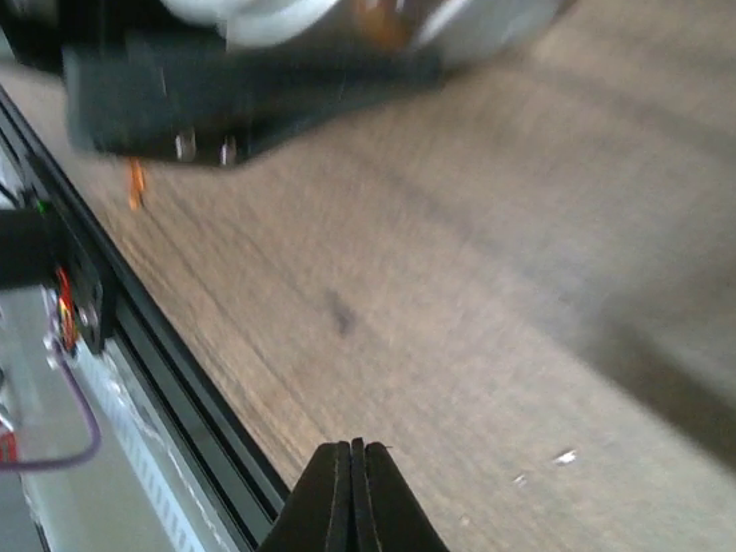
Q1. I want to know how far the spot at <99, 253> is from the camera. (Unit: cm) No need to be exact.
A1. approximately 33 centimeters

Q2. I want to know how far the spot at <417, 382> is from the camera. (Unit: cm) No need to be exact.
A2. approximately 16 centimeters

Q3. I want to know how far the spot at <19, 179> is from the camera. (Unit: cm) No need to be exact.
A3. approximately 48 centimeters

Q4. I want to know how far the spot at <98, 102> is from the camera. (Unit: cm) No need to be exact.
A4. approximately 10 centimeters

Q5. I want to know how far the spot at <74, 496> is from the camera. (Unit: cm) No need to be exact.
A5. approximately 50 centimeters

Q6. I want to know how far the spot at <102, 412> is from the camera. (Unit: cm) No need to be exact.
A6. approximately 38 centimeters

